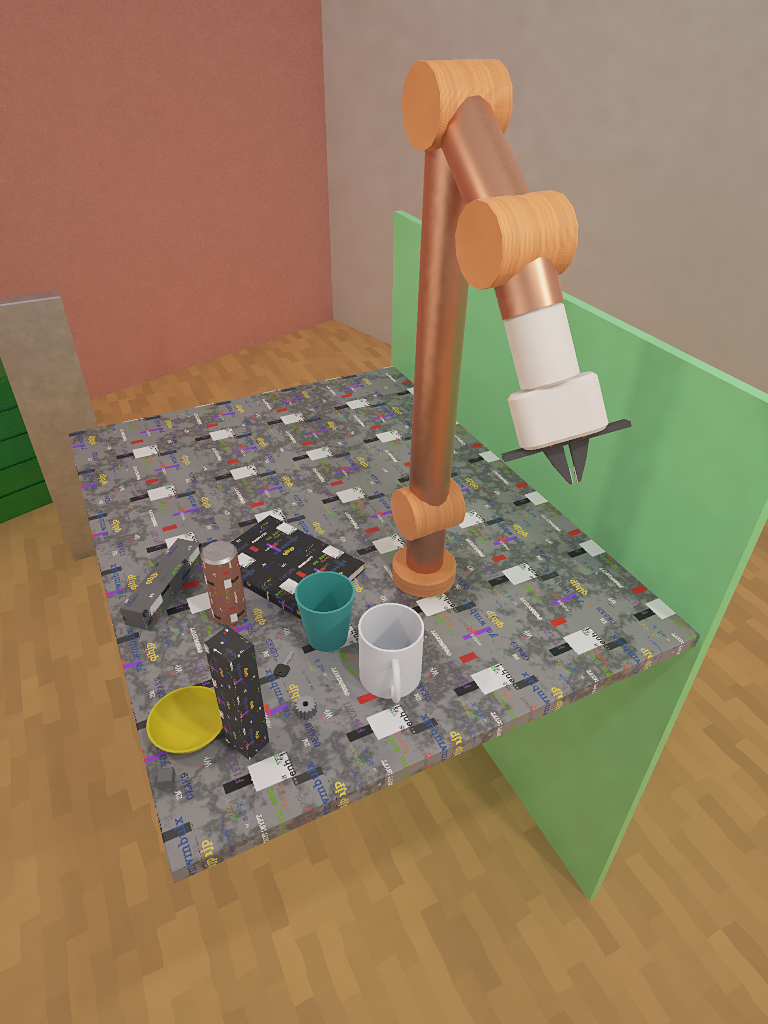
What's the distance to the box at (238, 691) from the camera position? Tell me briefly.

About 78.7 cm.

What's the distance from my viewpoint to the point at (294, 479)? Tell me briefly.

About 137.5 cm.

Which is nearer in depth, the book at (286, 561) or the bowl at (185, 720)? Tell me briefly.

Should be the bowl.

